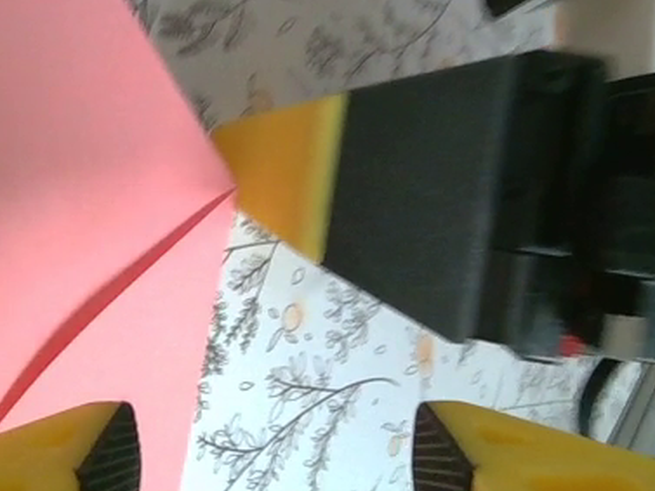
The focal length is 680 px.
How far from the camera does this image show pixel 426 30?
0.291 metres

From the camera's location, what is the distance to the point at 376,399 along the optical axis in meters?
0.270

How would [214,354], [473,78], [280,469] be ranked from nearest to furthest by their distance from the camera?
[473,78] < [214,354] < [280,469]

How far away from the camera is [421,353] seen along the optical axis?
299 mm

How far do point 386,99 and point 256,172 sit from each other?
0.034 meters

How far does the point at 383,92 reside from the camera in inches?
5.30

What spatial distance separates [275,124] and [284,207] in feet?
0.060

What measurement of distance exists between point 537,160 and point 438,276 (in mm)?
33

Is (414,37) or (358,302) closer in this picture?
(358,302)

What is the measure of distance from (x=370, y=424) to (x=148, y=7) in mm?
175

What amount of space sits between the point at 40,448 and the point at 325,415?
17.3 centimetres

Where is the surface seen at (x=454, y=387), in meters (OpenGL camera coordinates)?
(0.057, -0.065, -0.325)

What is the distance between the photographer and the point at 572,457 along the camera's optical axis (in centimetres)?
7.7

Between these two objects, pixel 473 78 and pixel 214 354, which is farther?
pixel 214 354

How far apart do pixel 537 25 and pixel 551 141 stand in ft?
0.944

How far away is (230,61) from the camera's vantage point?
195 mm

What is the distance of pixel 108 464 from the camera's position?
8.1 centimetres

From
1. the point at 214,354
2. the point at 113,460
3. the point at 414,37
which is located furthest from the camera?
the point at 414,37

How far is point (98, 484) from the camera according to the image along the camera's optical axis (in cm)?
7.7

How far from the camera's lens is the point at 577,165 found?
145mm

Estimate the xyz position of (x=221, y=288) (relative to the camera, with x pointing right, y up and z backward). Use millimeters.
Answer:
(-31, -12, -197)

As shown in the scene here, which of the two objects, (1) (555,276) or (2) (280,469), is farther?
(2) (280,469)

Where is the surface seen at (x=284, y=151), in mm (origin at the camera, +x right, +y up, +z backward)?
(-9, 20, -142)
